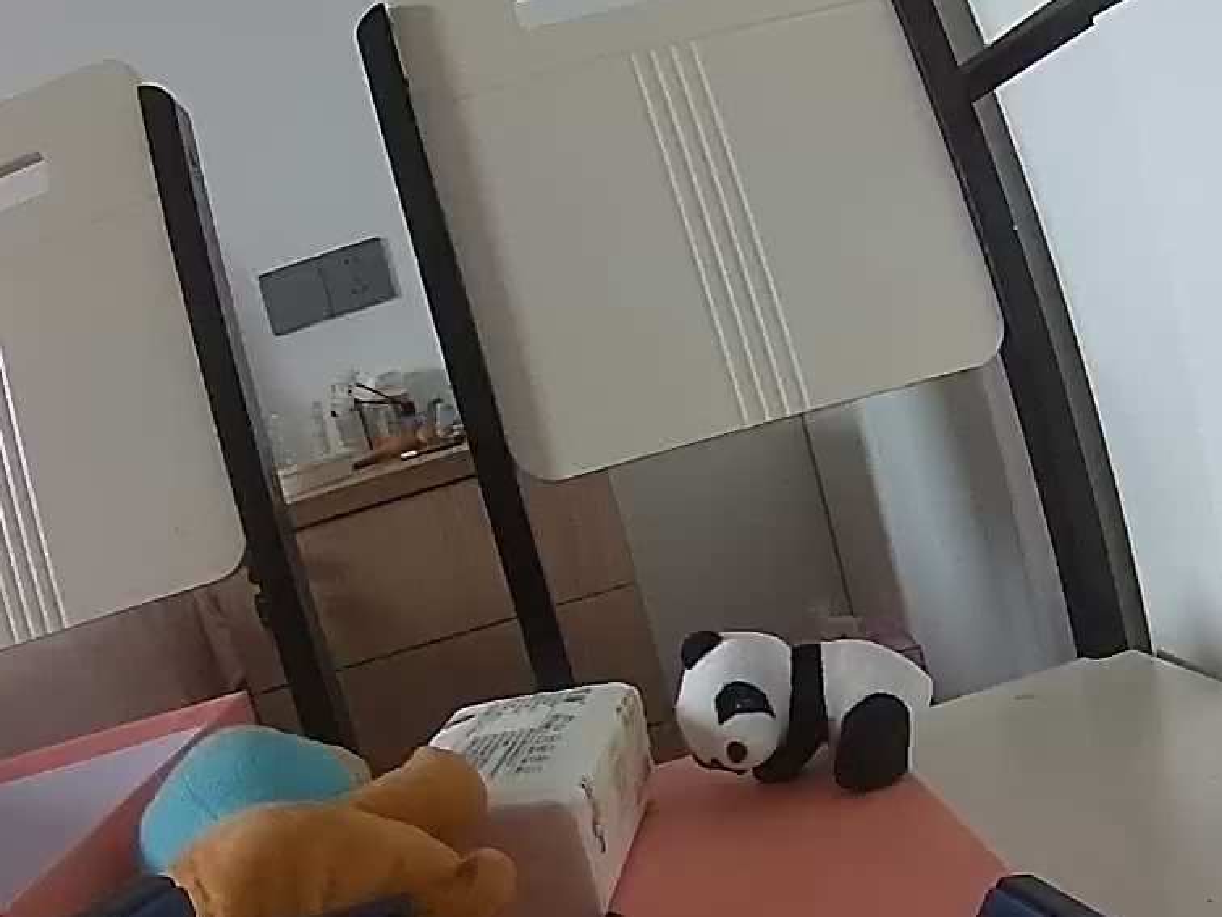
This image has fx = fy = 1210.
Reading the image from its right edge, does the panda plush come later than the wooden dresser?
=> no
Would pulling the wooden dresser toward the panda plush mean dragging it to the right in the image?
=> yes
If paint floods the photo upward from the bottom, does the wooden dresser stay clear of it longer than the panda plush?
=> yes
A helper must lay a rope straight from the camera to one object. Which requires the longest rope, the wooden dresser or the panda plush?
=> the wooden dresser
